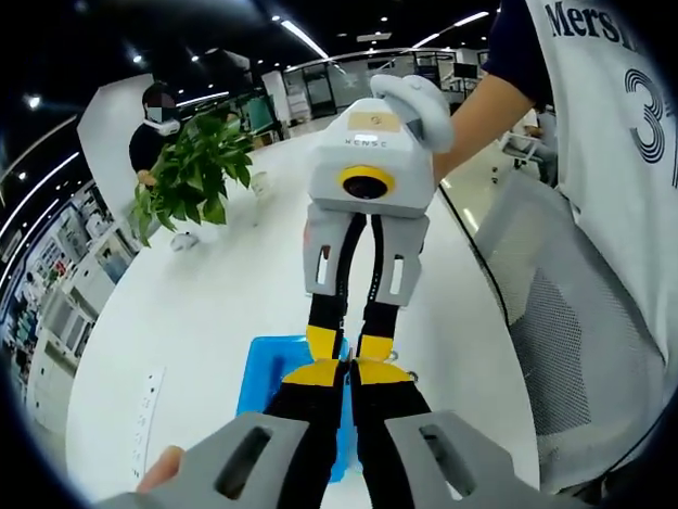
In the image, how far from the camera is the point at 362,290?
35.9cm

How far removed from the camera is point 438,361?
0.242m

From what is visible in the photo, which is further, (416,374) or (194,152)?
(194,152)

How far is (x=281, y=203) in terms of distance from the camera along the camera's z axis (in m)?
0.673

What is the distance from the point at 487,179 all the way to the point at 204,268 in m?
2.683

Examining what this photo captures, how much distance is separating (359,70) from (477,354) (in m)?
6.632

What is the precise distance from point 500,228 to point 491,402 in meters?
0.274

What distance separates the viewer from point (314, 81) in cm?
488.3

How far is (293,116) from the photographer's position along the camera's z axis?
18.235 feet

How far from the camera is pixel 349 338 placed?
30.1 centimetres

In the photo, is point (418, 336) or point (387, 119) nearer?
point (387, 119)

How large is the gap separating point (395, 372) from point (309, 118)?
22.333 ft

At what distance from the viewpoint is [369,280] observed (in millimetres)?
370

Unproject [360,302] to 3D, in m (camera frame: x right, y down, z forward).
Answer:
(0.033, 0.073, 0.343)

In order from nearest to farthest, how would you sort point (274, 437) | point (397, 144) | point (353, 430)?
point (274, 437) → point (397, 144) → point (353, 430)

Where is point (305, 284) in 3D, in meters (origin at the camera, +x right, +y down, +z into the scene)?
(-0.023, 0.021, 0.157)

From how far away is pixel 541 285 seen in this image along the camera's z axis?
0.241 metres

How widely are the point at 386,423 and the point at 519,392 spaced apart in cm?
26.2

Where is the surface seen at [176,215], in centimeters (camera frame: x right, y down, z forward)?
(-37.5, -9.1, 42.7)

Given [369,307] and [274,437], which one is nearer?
[274,437]

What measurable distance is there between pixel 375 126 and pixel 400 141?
0.048 feet

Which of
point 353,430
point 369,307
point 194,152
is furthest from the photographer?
point 194,152

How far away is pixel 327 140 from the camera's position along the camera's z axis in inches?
3.90
